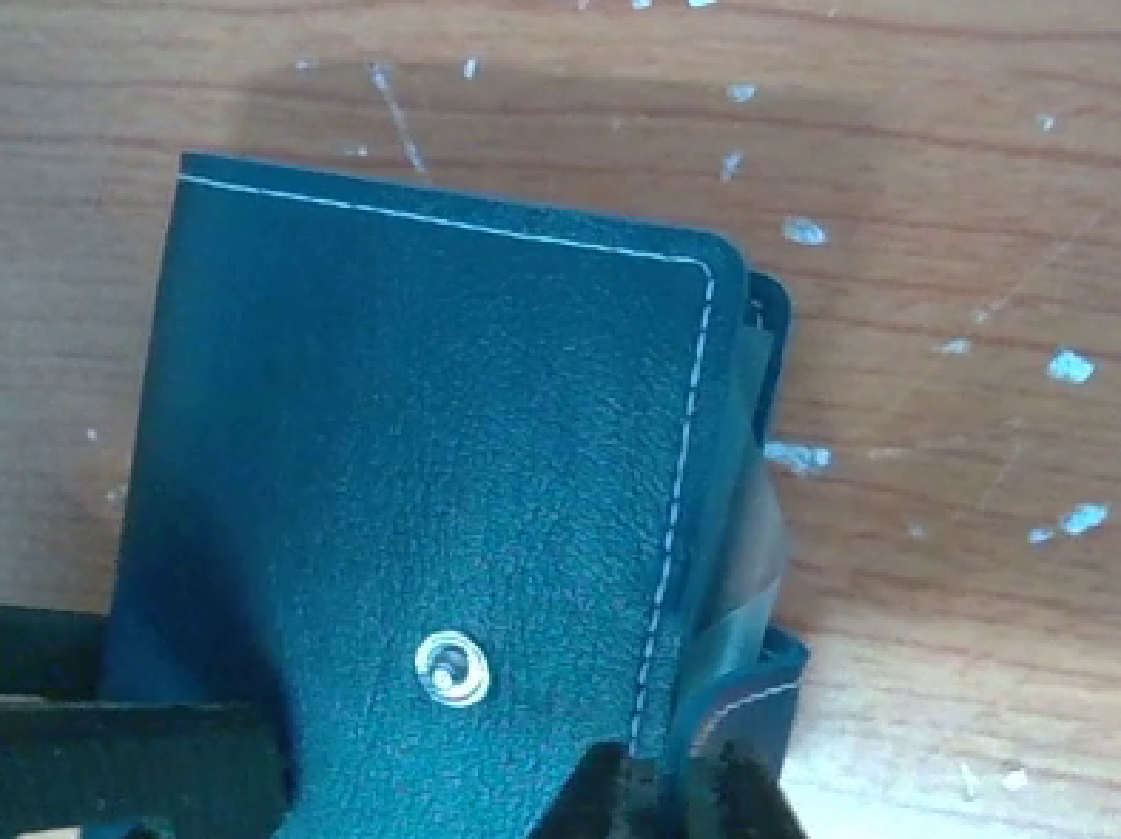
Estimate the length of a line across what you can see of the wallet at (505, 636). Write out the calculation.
Physical span ≈ 8.4 cm
Edges: (118, 579), (799, 680)
Span in pixels = √((799 − 118)² + (680 − 579)²) = 688 px
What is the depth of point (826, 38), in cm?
13.3
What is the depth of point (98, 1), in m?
0.153
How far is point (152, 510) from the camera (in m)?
0.134
